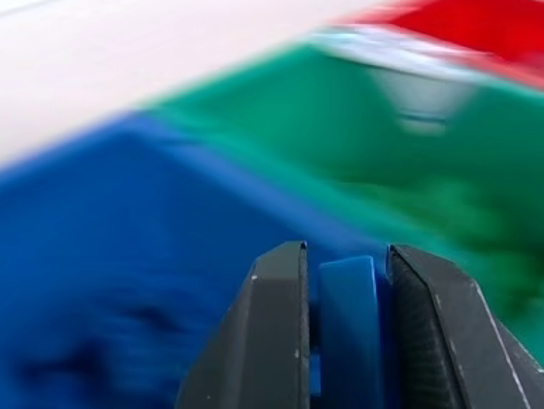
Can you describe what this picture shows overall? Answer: Two dark gripper fingers reach up from the bottom edge with a blue object between them. Behind them, blurred as if by motion, are a blue bin-like container and a green one, with something red in the top right corner. A pale surface fills the upper left.
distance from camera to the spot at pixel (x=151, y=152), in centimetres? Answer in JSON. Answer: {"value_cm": 20.5}
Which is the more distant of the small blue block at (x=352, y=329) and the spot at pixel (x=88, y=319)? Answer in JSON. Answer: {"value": "spot at pixel (x=88, y=319)"}
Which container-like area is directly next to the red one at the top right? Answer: The green one is next to the red one.
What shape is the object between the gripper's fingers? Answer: The part that shows looks like an upright rectangular block with flat sides.
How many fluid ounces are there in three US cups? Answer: Three US cups equal 24 US fluid ounces.
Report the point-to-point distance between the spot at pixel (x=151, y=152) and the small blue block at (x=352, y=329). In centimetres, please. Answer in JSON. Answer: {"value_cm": 14.4}
